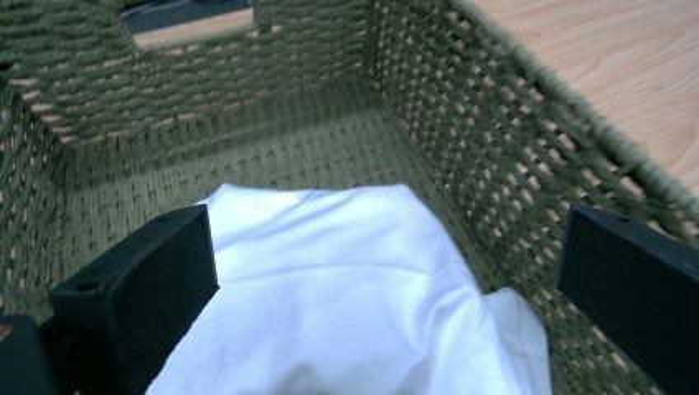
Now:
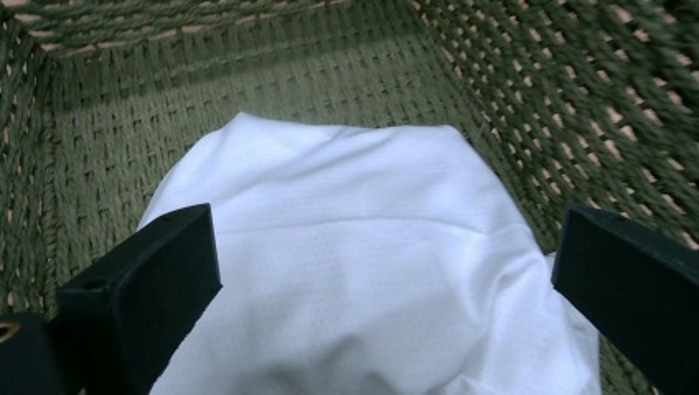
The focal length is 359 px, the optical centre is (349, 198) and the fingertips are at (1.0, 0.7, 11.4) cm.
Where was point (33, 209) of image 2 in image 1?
[42, 278]
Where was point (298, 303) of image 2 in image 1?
[261, 339]
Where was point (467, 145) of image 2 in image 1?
[416, 200]
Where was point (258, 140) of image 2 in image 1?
[237, 206]
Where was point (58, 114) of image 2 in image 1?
[69, 194]
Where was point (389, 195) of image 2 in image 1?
[345, 245]
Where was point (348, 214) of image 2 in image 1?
[308, 263]
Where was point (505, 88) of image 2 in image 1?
[447, 150]
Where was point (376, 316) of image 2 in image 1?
[326, 347]
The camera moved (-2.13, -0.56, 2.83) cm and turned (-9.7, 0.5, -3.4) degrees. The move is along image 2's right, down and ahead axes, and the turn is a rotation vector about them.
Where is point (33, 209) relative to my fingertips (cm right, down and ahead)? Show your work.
Same point in image 1: (42, 278)
Lens distortion: small, but the parallax is too slight for a reliable depth
Depth by eye: about 18.2 cm
Right of the camera: about -16.2 cm
Down from the camera: about 0.6 cm
Offset = (right, down, depth) - fingertips = (-16.2, 0.6, 18.2) - (1.0, 0.7, 11.4) = (-17.2, -0.1, 6.8) cm
Would closing now pinch that exact spot? no
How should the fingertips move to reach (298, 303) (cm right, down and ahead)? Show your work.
Same point in image 1: (261, 339)
Lens distortion: small
Corrected for the turn = (261, 339) rotated by (9.7, -0.5, 3.4) degrees = (256, 268)
Disparity in x = 256 - 298 = -42 px
Pixels from centre = 256 - 349 = -93 px
Depth = (focal length * move right - pixels from centre * move ahead) / disparity = (359 * (-2.13) - (-93) * 2.83) / (-42) = (-764.67 - (-263.19)) / (-42) = -501.48 / (-42) = 11.9 cm
Right of the camera = (x - centre x) * depth / focal length = (298 - 349) * 11.9 / 359 = -1.7 cm
Down from the camera = (y - centre y) * depth / focal length = (303 - 198) * 11.9 / 359 = 3.5 cm
Offset = (right, down, depth) - fingertips = (-1.7, 3.5, 11.9) - (1.0, 0.7, 11.4) = (-2.7, 2.8, 0.5) cm
Would closing now pinch that exact spot? no
